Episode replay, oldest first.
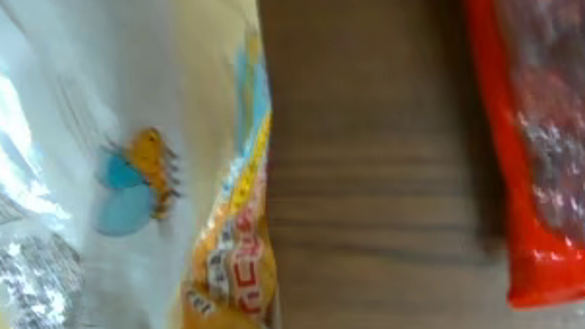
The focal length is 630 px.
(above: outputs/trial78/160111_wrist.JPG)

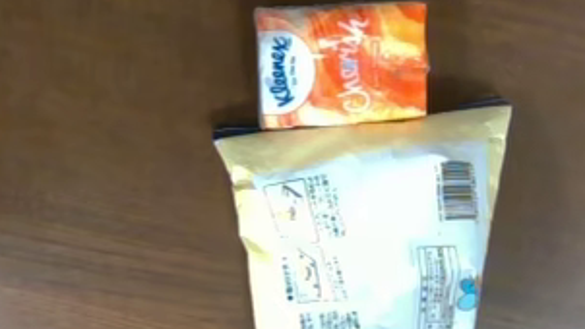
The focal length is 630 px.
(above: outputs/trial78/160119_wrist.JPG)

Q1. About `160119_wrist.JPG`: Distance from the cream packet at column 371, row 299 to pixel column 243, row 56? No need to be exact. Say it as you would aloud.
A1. thirteen centimetres

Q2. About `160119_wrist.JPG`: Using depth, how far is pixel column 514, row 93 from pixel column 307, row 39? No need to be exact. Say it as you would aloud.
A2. eleven centimetres

